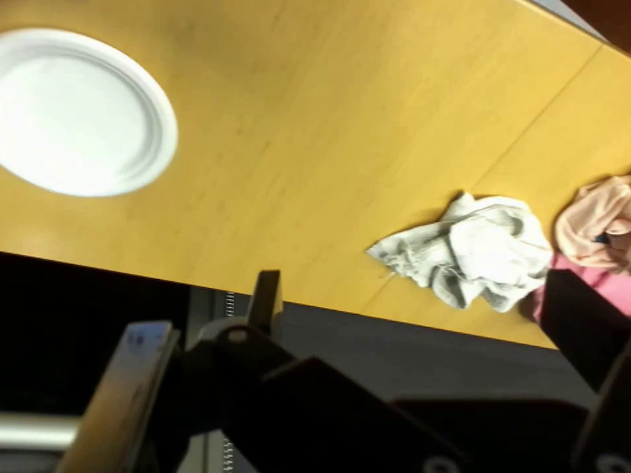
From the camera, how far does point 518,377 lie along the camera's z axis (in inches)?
35.71

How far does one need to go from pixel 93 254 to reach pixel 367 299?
362 mm

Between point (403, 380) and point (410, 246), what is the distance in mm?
348

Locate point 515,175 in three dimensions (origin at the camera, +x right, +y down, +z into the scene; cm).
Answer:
(22.8, -7.0, 54.2)

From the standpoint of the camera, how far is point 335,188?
1.738 feet

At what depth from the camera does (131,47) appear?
1.305 feet

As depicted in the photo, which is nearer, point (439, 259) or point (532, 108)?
point (532, 108)

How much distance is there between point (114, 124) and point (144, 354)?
384 mm

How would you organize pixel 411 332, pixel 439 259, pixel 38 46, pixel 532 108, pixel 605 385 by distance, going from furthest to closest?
pixel 411 332 > pixel 439 259 > pixel 532 108 > pixel 38 46 > pixel 605 385

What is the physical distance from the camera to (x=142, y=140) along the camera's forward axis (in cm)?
45.1

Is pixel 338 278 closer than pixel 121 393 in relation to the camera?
No

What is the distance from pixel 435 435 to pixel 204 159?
439 millimetres

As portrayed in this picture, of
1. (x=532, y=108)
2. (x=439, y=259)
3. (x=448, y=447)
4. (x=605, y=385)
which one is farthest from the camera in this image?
(x=439, y=259)

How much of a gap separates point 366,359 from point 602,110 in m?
0.499

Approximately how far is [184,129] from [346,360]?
18.97 inches

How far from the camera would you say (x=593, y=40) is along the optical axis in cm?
43.1

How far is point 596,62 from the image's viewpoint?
447mm

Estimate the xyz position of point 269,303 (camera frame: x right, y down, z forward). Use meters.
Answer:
(-0.013, 0.018, 0.132)

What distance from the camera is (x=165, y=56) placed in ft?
1.331

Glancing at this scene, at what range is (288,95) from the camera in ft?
1.449

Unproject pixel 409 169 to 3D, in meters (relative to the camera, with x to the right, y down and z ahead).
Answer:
(0.102, -0.073, 0.520)

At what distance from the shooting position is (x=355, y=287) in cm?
66.8

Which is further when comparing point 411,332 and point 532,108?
point 411,332
